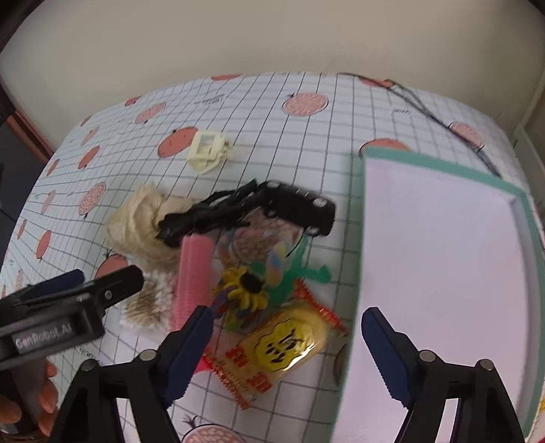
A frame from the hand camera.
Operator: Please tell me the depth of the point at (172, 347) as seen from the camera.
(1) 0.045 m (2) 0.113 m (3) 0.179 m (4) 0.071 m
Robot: 4
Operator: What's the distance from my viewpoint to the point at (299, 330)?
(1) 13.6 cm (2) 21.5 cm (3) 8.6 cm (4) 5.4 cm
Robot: 1
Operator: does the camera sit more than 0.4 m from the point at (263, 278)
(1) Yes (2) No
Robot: 2
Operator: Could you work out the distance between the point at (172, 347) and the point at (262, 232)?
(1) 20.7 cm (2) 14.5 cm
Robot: 2
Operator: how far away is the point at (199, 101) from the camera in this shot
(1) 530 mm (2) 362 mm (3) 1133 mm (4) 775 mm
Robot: 2
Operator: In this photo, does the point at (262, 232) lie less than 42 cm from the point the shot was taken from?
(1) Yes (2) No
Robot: 1
